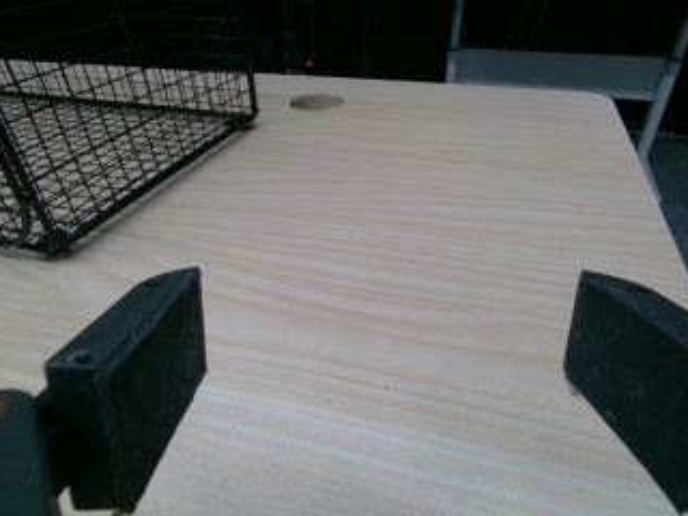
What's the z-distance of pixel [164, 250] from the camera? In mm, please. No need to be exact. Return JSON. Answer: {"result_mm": 236}
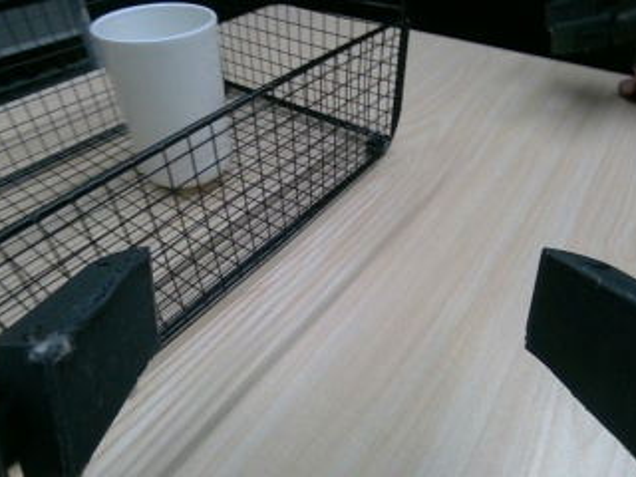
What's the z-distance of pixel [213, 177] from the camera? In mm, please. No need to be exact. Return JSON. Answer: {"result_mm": 306}
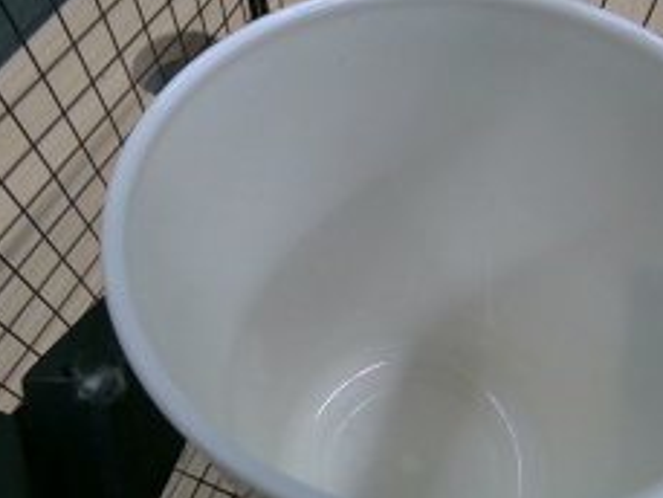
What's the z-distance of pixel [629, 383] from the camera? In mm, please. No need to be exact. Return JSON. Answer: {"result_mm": 80}
